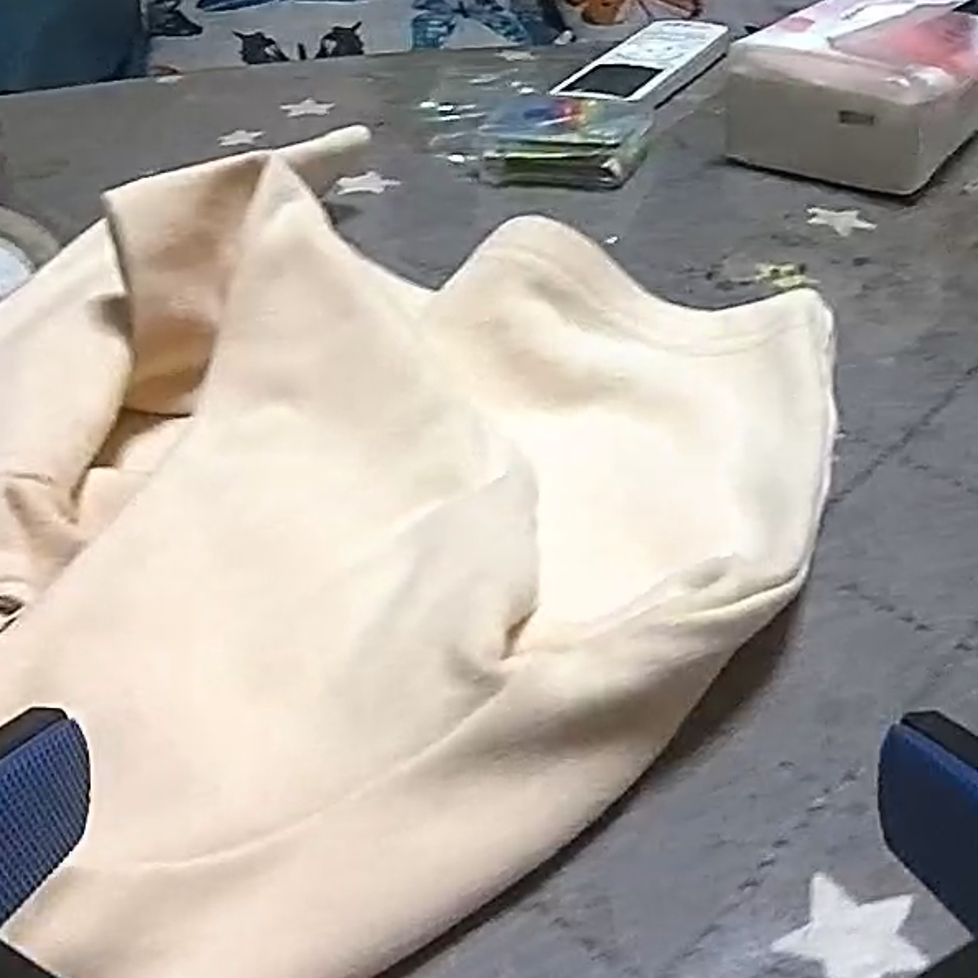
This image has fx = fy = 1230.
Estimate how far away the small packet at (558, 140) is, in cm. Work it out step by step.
Actual size ≈ 7.0 cm
Opposite edges: (478, 138), (647, 144)
Apparent size = √((647 − 478)² + (144 − 138)²) = 169 px
Depth = focal length × actual size / apparent size = 1230 × 7.0 / 169 = 50.9 cm
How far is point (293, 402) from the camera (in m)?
0.294
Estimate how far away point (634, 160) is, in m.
0.498
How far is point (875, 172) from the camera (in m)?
0.468
